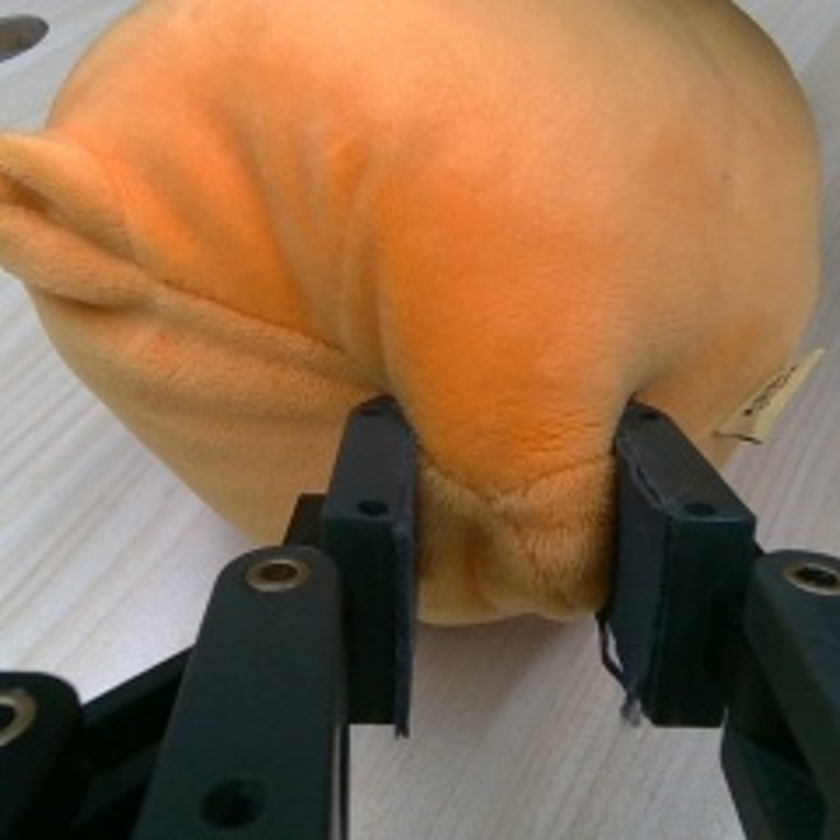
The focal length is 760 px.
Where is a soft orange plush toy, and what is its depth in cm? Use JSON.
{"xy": [456, 204], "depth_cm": 9.9}
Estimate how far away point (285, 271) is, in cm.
10.2
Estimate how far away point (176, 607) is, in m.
0.16
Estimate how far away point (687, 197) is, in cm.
10.8
